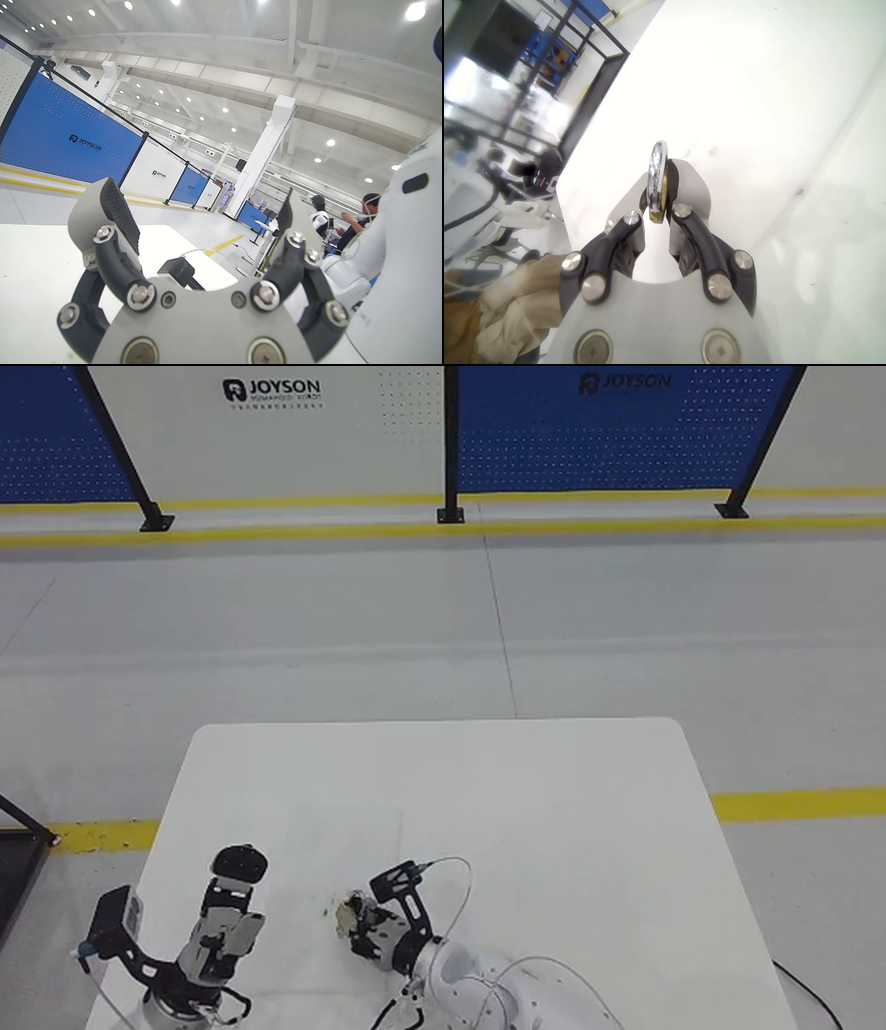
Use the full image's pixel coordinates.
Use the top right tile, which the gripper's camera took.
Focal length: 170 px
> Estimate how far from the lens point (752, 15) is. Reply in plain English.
Point (752, 15) has a depth from the camera of 17.9 centimeters.
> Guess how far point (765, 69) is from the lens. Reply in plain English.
Point (765, 69) sits 15.0 centimeters from the camera.
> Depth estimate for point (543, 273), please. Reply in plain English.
The z-distance from the camera to point (543, 273) is 56.5 centimeters.
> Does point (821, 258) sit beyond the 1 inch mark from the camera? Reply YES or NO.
YES
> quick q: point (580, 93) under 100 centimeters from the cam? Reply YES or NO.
NO
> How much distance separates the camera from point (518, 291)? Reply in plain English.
The distance from the camera to point (518, 291) is 53.1 centimeters.
